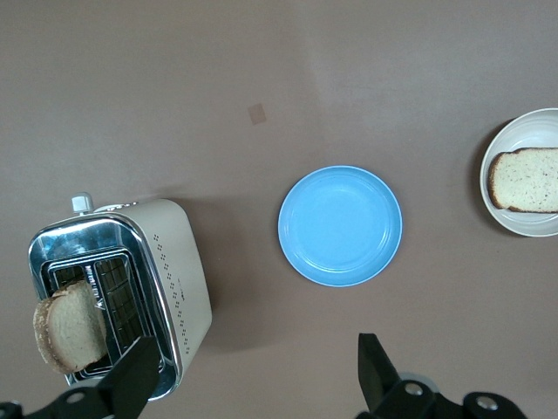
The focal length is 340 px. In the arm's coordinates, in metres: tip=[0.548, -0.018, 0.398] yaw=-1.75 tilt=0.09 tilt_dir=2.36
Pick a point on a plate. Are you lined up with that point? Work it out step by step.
Plate: at (340, 216)
Where the gripper would land: (287, 212)
Gap right in the picture ≈ 0.086 m
Gap up in the picture ≈ -0.008 m
Picture right, in the arm's axes = (cos(yaw), sin(yaw)) = (cos(-1.75), sin(-1.75)) = (-0.178, -0.984)
Picture up, in the arm's axes = (-sin(yaw), cos(yaw)) = (0.984, -0.178)
Move = gap right · picture right + gap up · picture up = 0.086 · (-0.178, -0.984) + (-0.008) · (0.984, -0.178) = (-0.023, -0.083) m
New position = tip + move = (0.548, -0.018) + (-0.023, -0.083) = (0.525, -0.101) m
Length of the move = √((-0.023)² + (-0.083)²) = 0.086 m
Lined up (within 0.02 m)? 0.086 ≥ 0.02, so no
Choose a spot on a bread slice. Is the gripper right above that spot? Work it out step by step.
Bread slice: at (68, 323)
Where the gripper would land: (287, 212)
Gap right in the picture ≈ -0.249 m
Gap up in the picture ≈ -0.095 m
Picture right, in the arm's axes = (cos(yaw), sin(yaw)) = (cos(-1.75), sin(-1.75)) = (-0.178, -0.984)
Picture up, in the arm's axes = (-sin(yaw), cos(yaw)) = (0.984, -0.178)
Move = gap right · picture right + gap up · picture up = -0.249 · (-0.178, -0.984) + (-0.095) · (0.984, -0.178) = (-0.049, 0.262) m
New position = tip + move = (0.548, -0.018) + (-0.049, 0.262) = (0.499, 0.244) m
Length of the move = √((-0.049)² + 0.262²) = 0.267 m
Lined up (within 0.02 m)? 0.267 ≥ 0.02, so no
